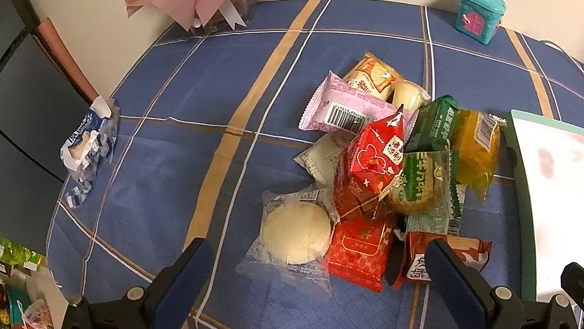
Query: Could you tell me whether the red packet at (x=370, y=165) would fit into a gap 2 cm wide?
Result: nope
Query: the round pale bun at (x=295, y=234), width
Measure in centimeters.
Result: 5.7 cm
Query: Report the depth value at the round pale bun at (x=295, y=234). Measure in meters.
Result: 0.187 m
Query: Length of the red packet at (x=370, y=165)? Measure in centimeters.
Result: 9.0 cm
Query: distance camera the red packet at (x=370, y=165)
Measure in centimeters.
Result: 17.1 cm
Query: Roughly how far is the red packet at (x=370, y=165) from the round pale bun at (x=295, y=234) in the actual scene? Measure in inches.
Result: 3.0 in
